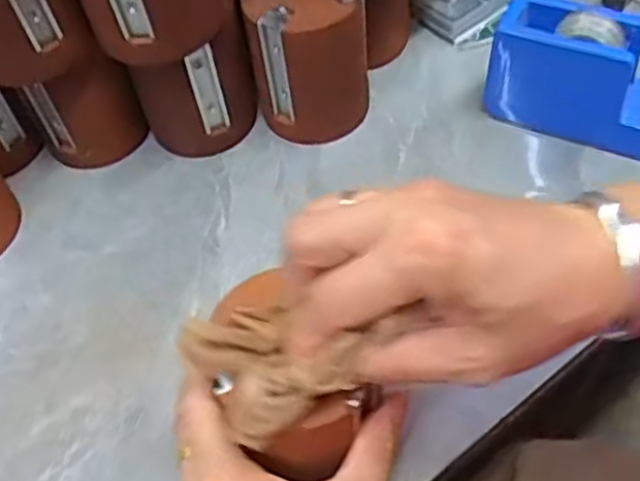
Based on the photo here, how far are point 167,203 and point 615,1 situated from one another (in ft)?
1.24

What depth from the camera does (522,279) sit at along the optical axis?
0.26 meters

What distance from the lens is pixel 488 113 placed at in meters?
0.52

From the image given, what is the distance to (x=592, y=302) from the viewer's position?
265 mm

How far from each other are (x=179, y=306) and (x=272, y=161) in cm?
12.6

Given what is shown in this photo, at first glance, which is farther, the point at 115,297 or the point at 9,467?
the point at 115,297

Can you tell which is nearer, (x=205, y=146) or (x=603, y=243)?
(x=603, y=243)

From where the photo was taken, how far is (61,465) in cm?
40.0

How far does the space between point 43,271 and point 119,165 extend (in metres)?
0.10

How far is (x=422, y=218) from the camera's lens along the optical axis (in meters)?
0.26

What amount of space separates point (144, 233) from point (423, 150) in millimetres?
200

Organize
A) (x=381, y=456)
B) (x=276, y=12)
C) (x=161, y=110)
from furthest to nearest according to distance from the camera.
(x=161, y=110)
(x=276, y=12)
(x=381, y=456)

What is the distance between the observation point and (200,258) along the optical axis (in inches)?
18.61

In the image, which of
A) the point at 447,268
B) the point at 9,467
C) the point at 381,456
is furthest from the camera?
the point at 9,467

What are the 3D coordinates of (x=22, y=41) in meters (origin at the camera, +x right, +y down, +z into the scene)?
(-0.170, -0.113, 0.411)

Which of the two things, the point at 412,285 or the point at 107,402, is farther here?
the point at 107,402

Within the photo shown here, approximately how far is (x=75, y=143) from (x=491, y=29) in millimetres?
329

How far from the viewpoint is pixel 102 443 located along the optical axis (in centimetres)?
40.5

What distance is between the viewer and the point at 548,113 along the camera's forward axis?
1.629 feet

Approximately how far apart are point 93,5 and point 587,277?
30.2cm

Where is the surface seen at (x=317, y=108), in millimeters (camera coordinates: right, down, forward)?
(-2, -91, 501)

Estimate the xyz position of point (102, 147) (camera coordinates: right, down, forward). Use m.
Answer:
(-0.153, -0.066, 0.509)

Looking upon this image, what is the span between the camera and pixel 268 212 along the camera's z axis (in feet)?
1.59
